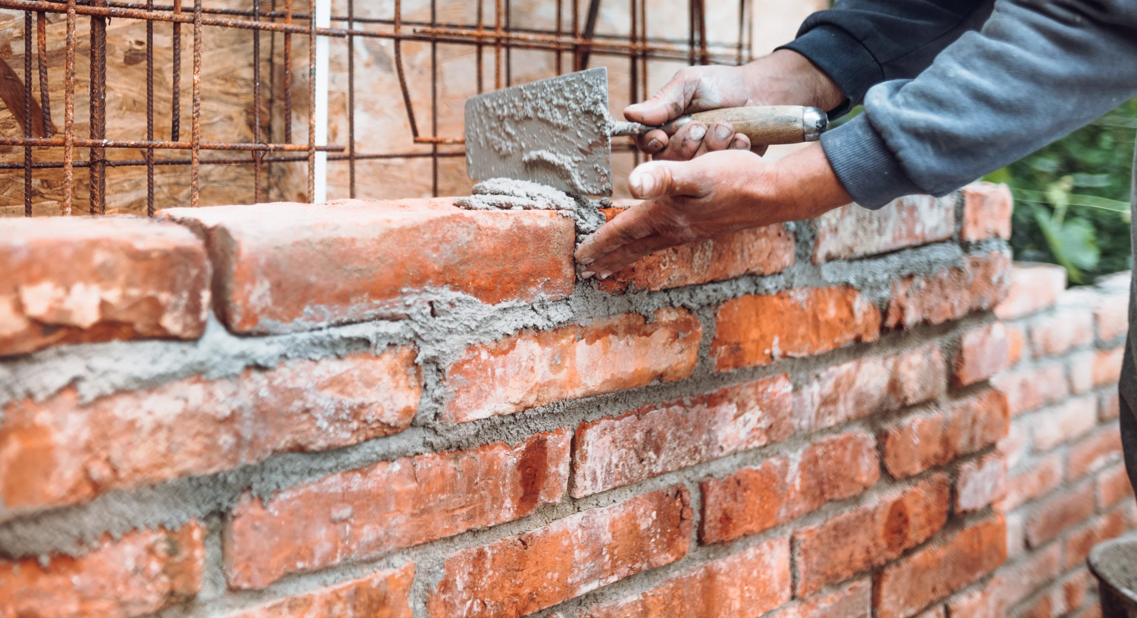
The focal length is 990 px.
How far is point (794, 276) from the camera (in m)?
0.796
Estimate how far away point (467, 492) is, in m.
0.624
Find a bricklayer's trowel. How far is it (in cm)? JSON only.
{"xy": [586, 132], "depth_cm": 68.1}
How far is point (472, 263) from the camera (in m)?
0.620
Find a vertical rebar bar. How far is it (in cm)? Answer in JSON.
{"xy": [29, 113], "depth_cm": 83.8}
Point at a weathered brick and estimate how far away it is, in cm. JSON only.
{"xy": [374, 260], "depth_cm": 58.0}
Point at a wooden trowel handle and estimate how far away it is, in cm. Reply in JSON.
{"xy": [763, 122], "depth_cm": 74.7}
